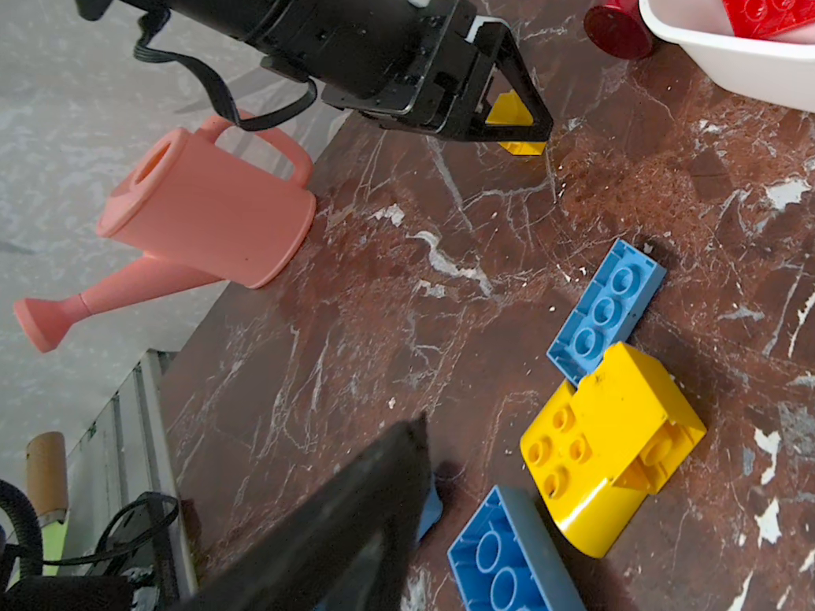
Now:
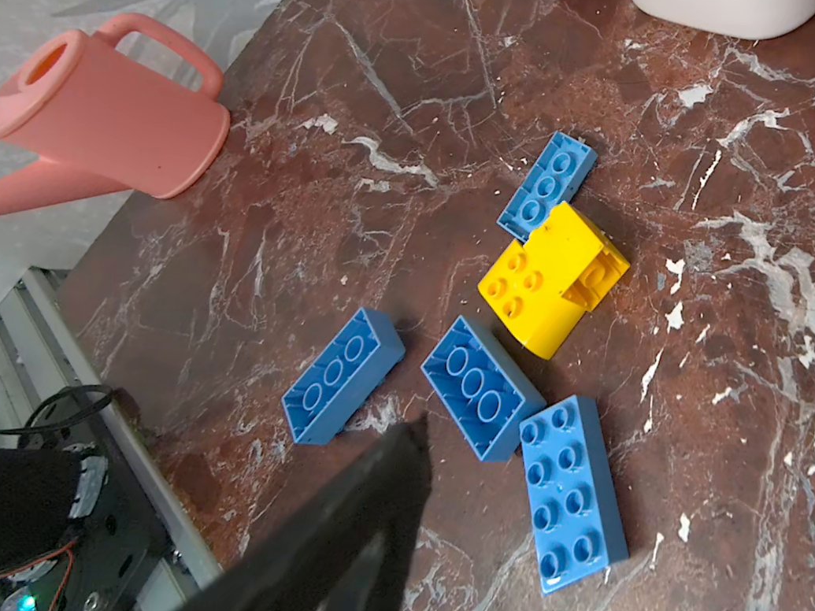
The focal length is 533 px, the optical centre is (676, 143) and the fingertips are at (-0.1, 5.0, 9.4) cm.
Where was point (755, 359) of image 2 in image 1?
out of view
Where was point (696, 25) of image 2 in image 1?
[786, 103]
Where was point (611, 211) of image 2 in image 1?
[683, 347]
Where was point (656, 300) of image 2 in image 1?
[742, 490]
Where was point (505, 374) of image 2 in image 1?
[540, 584]
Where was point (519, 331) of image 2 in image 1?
[561, 519]
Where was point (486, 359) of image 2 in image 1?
[520, 556]
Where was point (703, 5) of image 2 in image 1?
[793, 82]
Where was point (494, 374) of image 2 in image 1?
[528, 581]
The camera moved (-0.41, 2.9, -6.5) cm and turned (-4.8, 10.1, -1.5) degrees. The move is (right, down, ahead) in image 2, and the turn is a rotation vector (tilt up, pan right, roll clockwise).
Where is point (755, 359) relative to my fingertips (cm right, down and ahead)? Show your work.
In image 1: out of view, so can't triangulate
Depth ~ 24.4 cm
Right of the camera ~ 3.6 cm
Down from the camera ~ 9.3 cm
From the fingertips = (right, down, depth) - fingertips = (3.6, 9.3, 24.4) - (-0.1, 5.0, 9.4) = (3.7, 4.3, 15.0) cm
Between the fingers? no
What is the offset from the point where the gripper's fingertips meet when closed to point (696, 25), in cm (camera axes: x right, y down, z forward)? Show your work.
In image 1: (786, 103)
Lens distortion: small, but non-square pixels can throw off triangulation
Depth ~ 33.2 cm
Right of the camera ~ 1.2 cm
Down from the camera ~ -6.9 cm
From the fingertips = (right, down, depth) - fingertips = (1.2, -6.9, 33.2) - (-0.1, 5.0, 9.4) = (1.3, -11.9, 23.8) cm
Between the fingers? no
